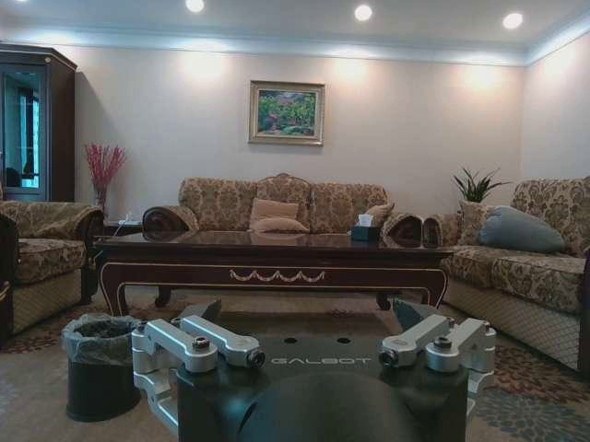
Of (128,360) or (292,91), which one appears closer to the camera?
(128,360)

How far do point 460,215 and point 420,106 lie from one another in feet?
5.631

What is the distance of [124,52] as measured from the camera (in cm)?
372.7

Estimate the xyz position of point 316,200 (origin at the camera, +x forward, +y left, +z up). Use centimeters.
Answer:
(356.8, -26.0, 22.5)

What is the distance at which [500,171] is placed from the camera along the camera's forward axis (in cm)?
395.6

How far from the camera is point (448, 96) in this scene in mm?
3906

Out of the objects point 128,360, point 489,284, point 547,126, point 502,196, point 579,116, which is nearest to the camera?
point 128,360

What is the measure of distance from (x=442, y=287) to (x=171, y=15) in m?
3.500

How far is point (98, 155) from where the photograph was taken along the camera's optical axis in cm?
356.1

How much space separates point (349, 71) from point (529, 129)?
2.027 metres

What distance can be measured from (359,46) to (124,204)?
3004 millimetres

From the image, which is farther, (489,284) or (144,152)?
(144,152)

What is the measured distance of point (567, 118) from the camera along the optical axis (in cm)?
336.6

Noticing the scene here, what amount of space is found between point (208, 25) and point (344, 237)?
2.777 m

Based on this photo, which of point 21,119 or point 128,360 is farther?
point 21,119

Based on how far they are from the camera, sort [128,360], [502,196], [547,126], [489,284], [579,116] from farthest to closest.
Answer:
[502,196] → [547,126] → [579,116] → [489,284] → [128,360]

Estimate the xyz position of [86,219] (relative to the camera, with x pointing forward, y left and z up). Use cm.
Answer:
(231.3, 131.5, 2.2)

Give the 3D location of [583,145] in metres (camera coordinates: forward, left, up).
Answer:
(3.187, -2.612, 0.697)

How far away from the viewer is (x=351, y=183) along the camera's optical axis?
12.733ft

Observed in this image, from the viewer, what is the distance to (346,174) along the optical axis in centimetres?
387.8

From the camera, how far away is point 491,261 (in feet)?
6.608

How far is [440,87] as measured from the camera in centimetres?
389.9

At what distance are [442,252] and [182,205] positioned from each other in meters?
2.519
